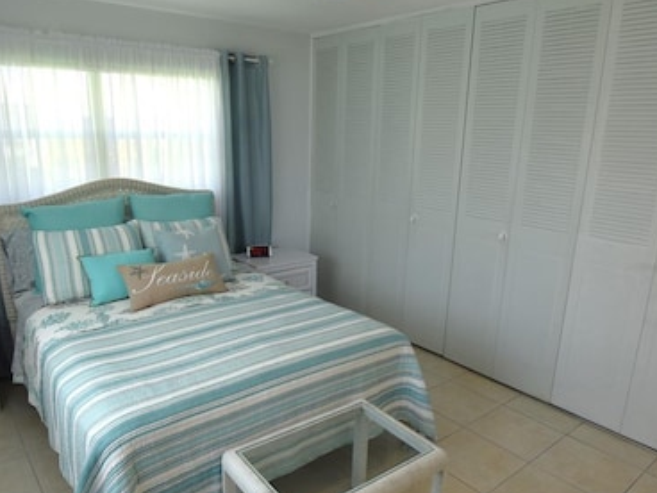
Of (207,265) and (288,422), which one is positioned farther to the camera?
(207,265)

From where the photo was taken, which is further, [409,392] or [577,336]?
[577,336]

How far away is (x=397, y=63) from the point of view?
130 inches

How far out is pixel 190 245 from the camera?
2731mm

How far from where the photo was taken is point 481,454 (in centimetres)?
234

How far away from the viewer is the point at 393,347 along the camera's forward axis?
2155 mm

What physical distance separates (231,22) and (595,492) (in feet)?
11.1

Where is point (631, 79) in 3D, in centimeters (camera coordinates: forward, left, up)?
(234, -136, 75)

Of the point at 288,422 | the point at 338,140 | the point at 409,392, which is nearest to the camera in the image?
the point at 288,422

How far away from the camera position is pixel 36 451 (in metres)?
2.20

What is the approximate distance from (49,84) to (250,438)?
228cm

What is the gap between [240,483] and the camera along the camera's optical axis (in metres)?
1.50

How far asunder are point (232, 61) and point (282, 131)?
66 centimetres

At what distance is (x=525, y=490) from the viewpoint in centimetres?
211

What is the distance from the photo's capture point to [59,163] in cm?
283

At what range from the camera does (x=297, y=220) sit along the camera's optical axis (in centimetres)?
411

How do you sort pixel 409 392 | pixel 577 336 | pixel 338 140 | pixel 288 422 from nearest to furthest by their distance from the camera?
pixel 288 422
pixel 409 392
pixel 577 336
pixel 338 140

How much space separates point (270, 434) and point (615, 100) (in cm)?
214

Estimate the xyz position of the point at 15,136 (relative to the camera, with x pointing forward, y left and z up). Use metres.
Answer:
(2.67, 1.72, 0.60)

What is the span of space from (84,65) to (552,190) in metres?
2.67

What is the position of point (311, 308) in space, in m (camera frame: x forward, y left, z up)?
(2.44, 0.09, -0.31)

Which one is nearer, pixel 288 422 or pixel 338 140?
pixel 288 422

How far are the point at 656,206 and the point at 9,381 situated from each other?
3.52 meters
